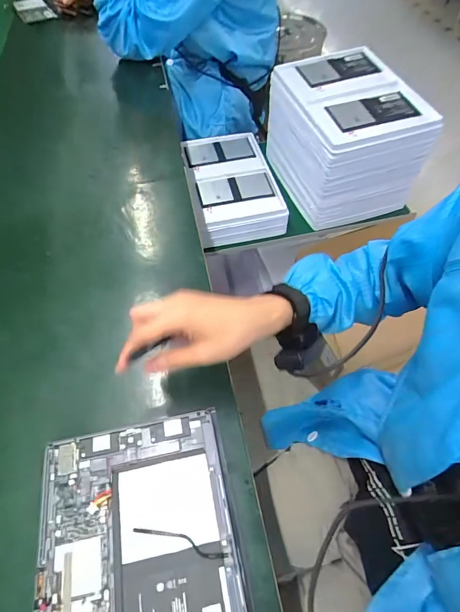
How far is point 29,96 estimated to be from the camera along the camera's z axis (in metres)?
0.794

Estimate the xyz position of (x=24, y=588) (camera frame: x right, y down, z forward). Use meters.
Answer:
(-0.185, 0.254, 0.326)

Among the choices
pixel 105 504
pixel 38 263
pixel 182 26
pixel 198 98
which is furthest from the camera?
pixel 198 98

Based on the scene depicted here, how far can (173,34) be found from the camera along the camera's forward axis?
850 mm

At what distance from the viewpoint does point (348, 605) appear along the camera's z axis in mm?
452

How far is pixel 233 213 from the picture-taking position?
82.7 cm

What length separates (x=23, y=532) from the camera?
13.81 inches

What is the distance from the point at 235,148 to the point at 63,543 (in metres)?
0.893

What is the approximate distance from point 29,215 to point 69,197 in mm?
72

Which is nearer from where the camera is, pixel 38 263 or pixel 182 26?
pixel 38 263

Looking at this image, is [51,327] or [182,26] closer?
[51,327]

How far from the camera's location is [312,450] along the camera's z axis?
0.546 m

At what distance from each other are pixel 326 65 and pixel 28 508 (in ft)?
3.269

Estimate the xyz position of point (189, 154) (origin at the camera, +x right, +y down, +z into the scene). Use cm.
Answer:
(-10.5, -39.7, 94.8)

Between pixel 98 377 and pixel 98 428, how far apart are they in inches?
2.37

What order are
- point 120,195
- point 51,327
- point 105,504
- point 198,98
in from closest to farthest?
point 105,504 → point 51,327 → point 120,195 → point 198,98

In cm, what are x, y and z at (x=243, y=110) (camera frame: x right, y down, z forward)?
(4.1, -57.2, 105.9)

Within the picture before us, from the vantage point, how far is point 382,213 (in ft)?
2.933

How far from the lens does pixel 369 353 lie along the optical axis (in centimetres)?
92.4

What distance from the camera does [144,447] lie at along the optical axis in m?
0.363

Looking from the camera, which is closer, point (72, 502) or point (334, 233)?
point (72, 502)

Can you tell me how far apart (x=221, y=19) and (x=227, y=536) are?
104.4 cm

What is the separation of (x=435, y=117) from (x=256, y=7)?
509mm
